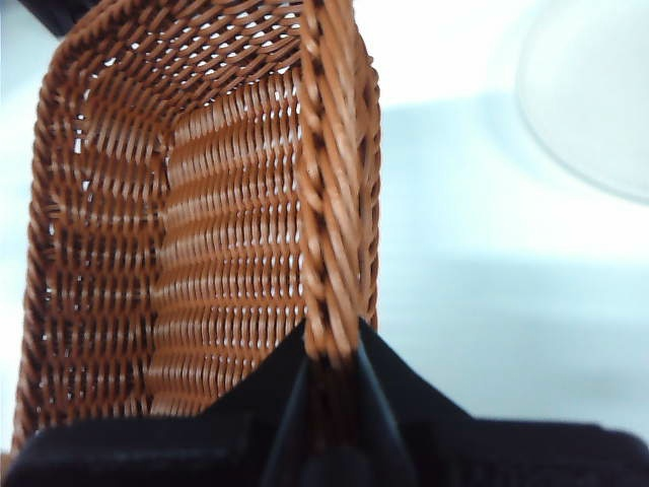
Q: Is pixel column 29, row 140 nearer to the camera than pixel column 339, row 377, or the other way round?
A: Pixel column 339, row 377
Q: the depth at the reddish-brown wicker basket at pixel column 204, row 223?
A: 24.8 centimetres
Q: How far back from the lens is pixel column 22, row 253?
A: 42.4 centimetres
Q: Find how much deeper pixel column 469, row 217 is than pixel column 238, row 121 in this image.
A: 7.5 centimetres
Q: Can you measure pixel column 22, row 253 to pixel column 469, row 217?
A: 39.6 centimetres
